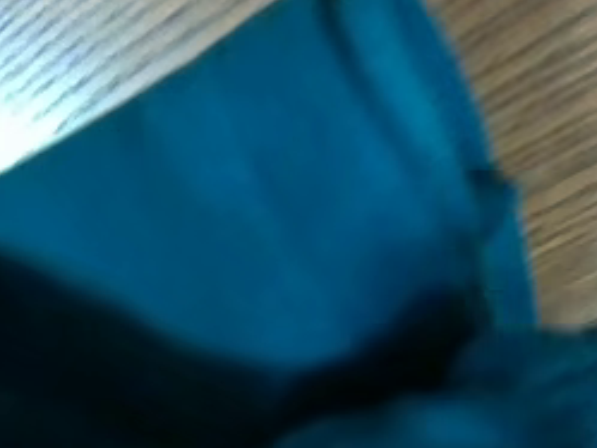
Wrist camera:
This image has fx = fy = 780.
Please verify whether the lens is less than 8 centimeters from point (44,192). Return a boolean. false
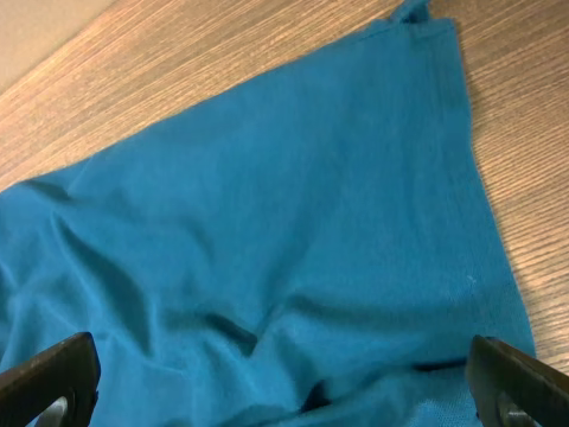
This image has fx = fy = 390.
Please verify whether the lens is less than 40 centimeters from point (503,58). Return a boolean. true
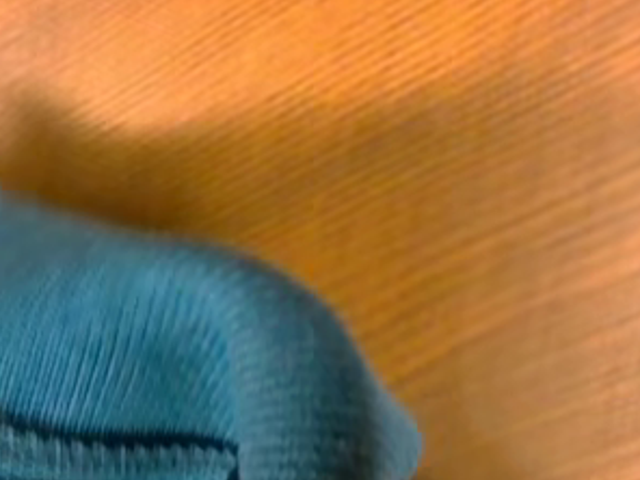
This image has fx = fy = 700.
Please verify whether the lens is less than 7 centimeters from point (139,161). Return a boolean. false
